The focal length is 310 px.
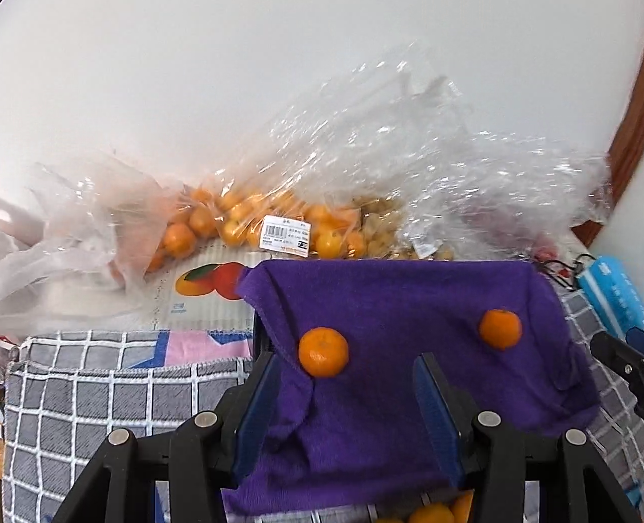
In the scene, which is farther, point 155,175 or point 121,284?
point 155,175

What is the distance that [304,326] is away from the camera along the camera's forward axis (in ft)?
0.908

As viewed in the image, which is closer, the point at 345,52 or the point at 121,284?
the point at 121,284

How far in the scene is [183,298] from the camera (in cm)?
28.6

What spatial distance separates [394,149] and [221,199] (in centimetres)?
20.2

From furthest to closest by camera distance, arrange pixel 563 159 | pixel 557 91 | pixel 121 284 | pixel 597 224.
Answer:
pixel 597 224, pixel 557 91, pixel 121 284, pixel 563 159

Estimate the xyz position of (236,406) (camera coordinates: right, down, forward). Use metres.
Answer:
(-0.025, 0.041, 0.080)

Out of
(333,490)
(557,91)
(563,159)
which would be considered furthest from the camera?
(557,91)

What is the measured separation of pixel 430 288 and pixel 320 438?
0.191 metres

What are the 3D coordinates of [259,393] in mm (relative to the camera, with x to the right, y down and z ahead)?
(-20, 40, 88)

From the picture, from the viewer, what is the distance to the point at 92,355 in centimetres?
22.4

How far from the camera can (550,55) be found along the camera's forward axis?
0.280 meters

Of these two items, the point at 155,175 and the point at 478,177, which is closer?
the point at 478,177

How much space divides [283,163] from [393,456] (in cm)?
28.5

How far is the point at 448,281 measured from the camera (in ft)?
1.030

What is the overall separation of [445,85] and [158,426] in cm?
47.1

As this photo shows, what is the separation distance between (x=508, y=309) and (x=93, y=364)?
44.2 cm

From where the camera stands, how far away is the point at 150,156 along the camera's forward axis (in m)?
0.336

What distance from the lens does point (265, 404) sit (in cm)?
9.1

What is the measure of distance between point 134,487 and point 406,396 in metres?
0.227

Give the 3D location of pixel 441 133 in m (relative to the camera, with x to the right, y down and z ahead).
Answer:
(0.132, -0.148, 0.310)

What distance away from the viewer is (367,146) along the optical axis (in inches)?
12.56

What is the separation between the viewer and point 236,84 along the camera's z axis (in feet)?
0.982
